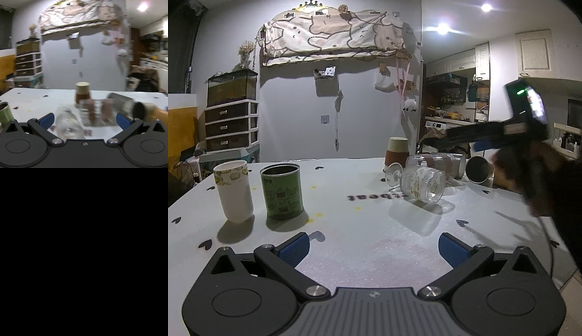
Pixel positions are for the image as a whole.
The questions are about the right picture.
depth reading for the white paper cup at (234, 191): 10.1in
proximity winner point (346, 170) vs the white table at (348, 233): the white table at (348, 233)
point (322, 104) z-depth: 47.7in
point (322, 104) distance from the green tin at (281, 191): 40.9in
